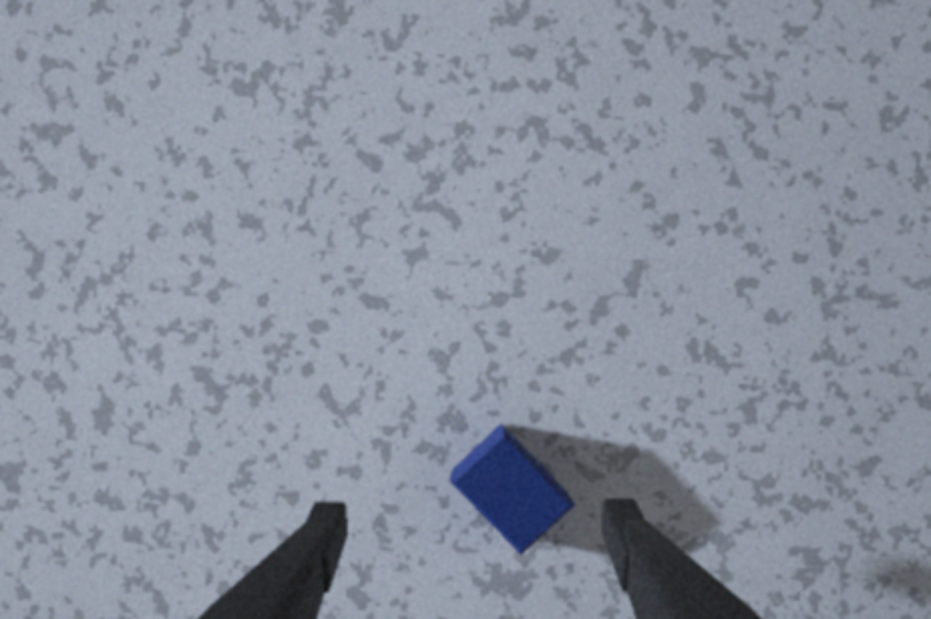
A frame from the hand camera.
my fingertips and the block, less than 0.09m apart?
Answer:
yes
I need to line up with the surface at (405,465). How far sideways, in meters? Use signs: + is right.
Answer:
-0.023
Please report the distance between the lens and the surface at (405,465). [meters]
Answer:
0.254
